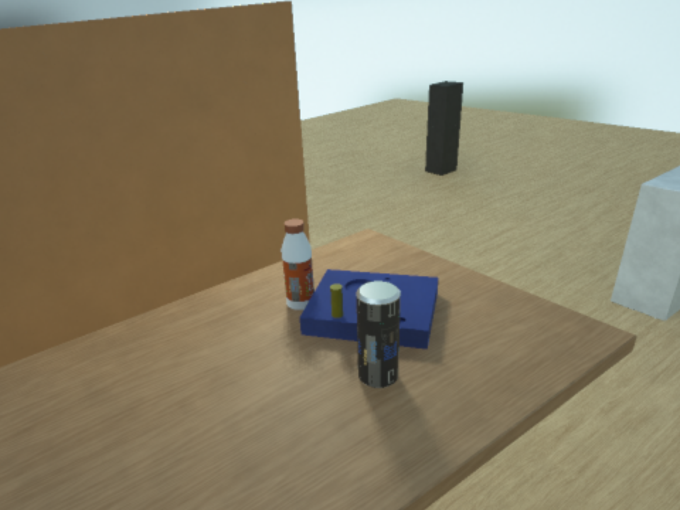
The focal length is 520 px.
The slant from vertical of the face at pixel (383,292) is 88 deg.
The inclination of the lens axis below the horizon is 25 deg.
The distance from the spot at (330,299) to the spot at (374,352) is 193 millimetres.
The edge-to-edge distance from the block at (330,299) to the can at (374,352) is 50 millimetres.
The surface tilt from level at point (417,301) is 0 deg.
